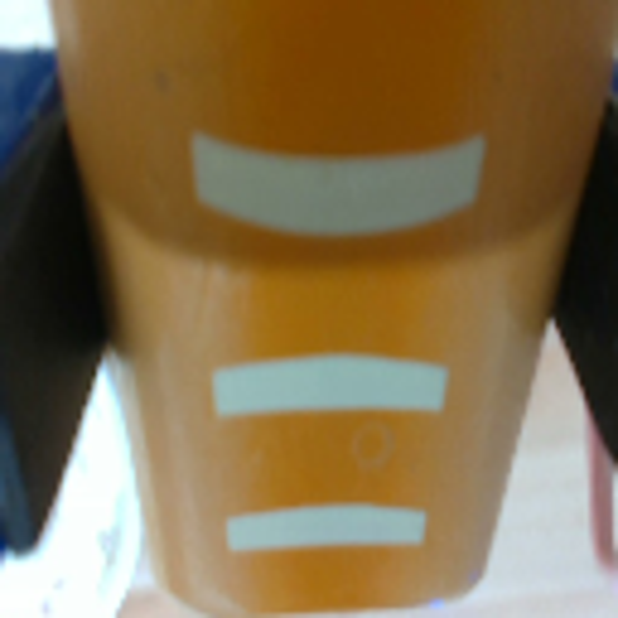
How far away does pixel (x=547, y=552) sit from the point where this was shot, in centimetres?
It's roughly 27.8 cm from the lens.
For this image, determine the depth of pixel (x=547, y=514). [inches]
10.7 in.
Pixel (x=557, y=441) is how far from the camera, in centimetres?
Roughly 25.7 cm from the viewpoint.
